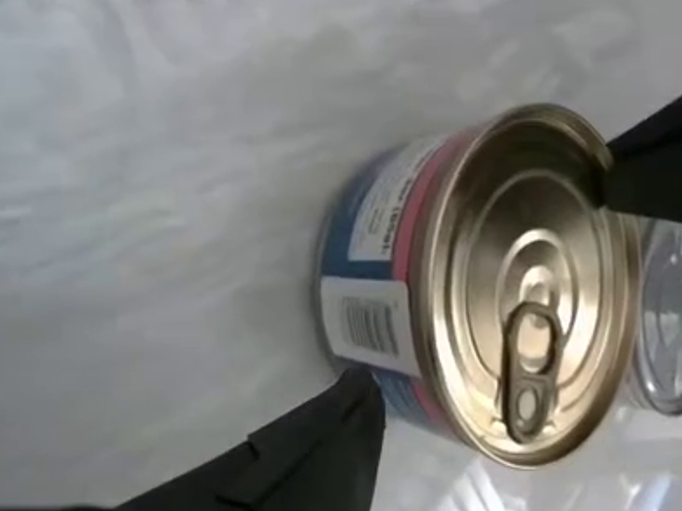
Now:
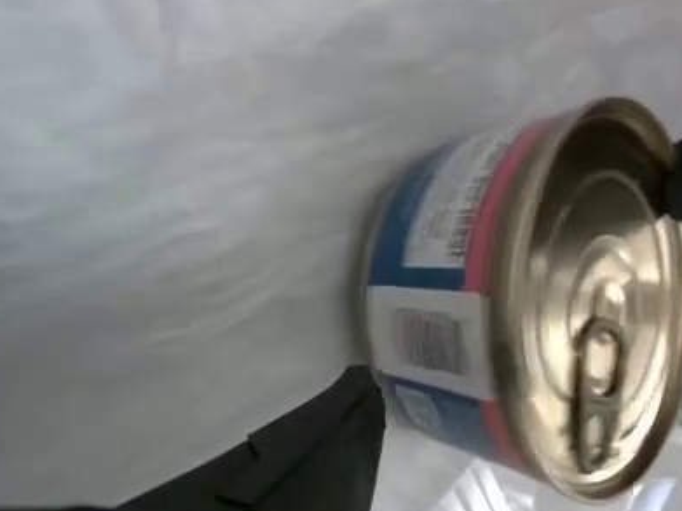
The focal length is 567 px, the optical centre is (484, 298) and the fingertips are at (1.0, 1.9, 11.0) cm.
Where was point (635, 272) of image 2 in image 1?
[572, 262]
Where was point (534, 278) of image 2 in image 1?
[458, 267]
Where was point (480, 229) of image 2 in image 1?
[404, 225]
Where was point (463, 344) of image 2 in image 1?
[394, 328]
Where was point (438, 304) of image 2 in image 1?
[374, 292]
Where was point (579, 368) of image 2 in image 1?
[509, 348]
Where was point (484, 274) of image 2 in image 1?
[407, 265]
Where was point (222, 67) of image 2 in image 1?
[192, 82]
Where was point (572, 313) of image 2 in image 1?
[503, 298]
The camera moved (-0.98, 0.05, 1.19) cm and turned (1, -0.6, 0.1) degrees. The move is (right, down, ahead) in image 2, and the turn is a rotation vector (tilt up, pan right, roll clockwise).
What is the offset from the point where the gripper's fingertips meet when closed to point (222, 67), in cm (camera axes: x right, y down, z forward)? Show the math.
Same point in image 1: (192, 82)
Lens distortion: small
Corrected for the turn = (192, 82) rotated by (-1, 0.6, -0.1) degrees = (201, 95)
Parallax in y = 95 - 67 = 28 px
Pixels from centre = 95 - 298 = -203 px
Depth = (focal length * move down - pixels from centre * move ahead) / parallax = (567 * 0.05 - (-203) * 1.19) / 28 = (28.35 - (-241.57)) / 28 = 269.92 / 28 = 9.6 cm
Right of the camera = (x - centre x) * depth / focal length = (222 - 484) * 9.6 / 567 = -4.4 cm
Down from the camera = (y - centre y) * depth / focal length = (67 - 298) * 9.6 / 567 = -3.9 cm
Offset = (right, down, depth) - fingertips = (-4.4, -3.9, 9.6) - (1.0, 1.9, 11.0) = (-5.4, -5.8, -1.4) cm
Between the fingers? no
